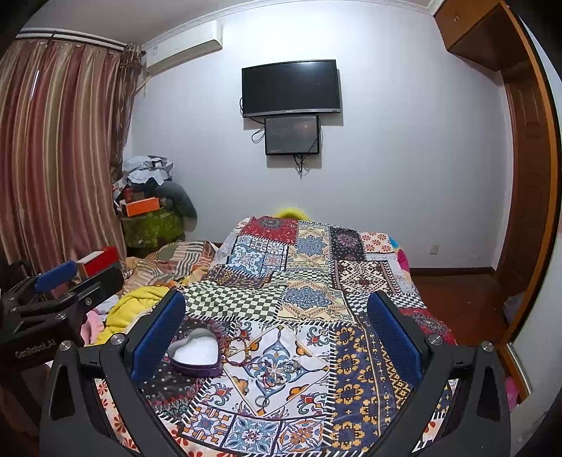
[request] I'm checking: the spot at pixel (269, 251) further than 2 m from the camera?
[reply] nope
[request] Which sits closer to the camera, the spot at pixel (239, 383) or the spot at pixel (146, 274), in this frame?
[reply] spot at pixel (239, 383)
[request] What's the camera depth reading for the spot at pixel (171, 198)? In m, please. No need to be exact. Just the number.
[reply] 1.7
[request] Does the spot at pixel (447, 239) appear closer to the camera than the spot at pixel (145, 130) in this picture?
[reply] yep
